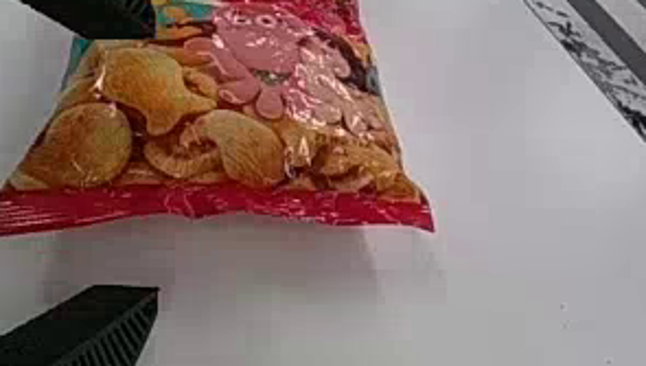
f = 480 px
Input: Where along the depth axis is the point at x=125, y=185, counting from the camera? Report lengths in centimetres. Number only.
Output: 18.3
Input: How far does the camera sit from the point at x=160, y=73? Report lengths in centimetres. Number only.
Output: 19.3
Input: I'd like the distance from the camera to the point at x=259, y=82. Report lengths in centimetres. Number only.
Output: 21.0
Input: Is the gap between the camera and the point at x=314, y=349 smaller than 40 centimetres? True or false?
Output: true
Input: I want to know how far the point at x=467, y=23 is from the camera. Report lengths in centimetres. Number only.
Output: 42.9
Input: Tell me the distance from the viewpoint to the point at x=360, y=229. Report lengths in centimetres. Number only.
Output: 25.1
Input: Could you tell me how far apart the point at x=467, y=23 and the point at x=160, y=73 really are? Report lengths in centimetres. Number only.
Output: 32.5
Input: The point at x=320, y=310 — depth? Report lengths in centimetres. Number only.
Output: 21.9
